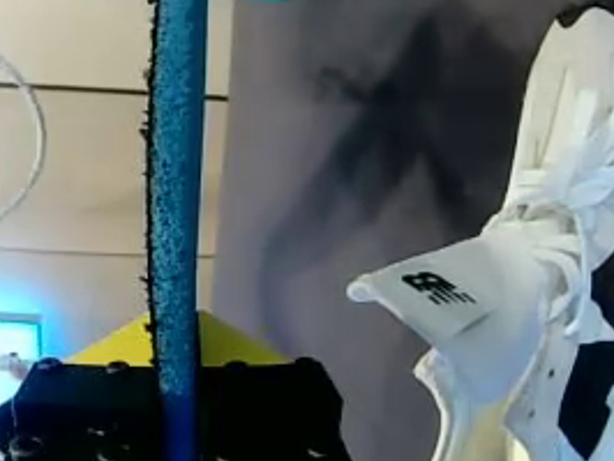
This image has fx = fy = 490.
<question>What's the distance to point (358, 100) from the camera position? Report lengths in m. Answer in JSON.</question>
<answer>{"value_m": 0.482}</answer>
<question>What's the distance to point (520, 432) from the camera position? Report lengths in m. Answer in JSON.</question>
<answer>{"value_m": 0.172}</answer>
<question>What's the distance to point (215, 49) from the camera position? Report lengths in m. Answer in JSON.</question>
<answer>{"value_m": 1.583}</answer>
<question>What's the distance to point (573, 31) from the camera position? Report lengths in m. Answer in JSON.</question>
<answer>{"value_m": 0.198}</answer>
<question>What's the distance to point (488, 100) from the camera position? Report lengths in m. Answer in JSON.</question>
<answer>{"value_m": 0.325}</answer>
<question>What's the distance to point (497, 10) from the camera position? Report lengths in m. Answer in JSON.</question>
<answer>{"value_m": 0.303}</answer>
